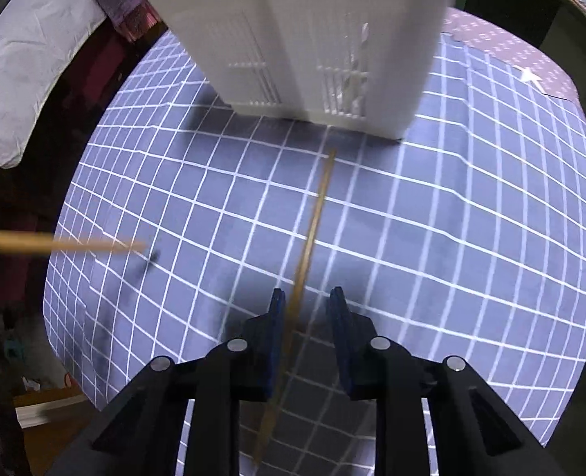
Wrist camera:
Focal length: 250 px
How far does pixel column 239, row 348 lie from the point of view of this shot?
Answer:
From the lens, pixel column 239, row 348 is about 0.077 meters away.
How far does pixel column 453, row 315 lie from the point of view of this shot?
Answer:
From the lens, pixel column 453, row 315 is about 0.124 meters away.
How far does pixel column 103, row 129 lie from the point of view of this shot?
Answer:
From the lens, pixel column 103, row 129 is about 0.232 meters away.
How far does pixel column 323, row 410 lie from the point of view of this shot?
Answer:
From the lens, pixel column 323, row 410 is about 0.129 meters away.
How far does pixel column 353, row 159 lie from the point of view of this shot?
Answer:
From the lens, pixel column 353, row 159 is about 0.153 meters away.
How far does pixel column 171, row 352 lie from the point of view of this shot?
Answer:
From the lens, pixel column 171, row 352 is about 0.157 meters away.
